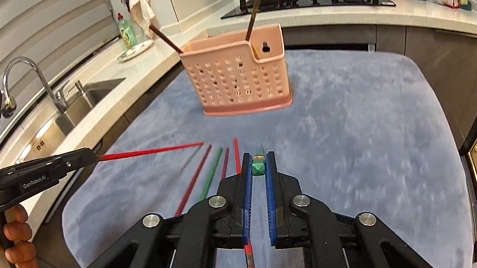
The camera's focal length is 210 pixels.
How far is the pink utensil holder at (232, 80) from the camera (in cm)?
40.7
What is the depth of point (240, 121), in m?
0.406
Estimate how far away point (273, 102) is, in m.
0.407
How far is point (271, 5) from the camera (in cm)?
90.9
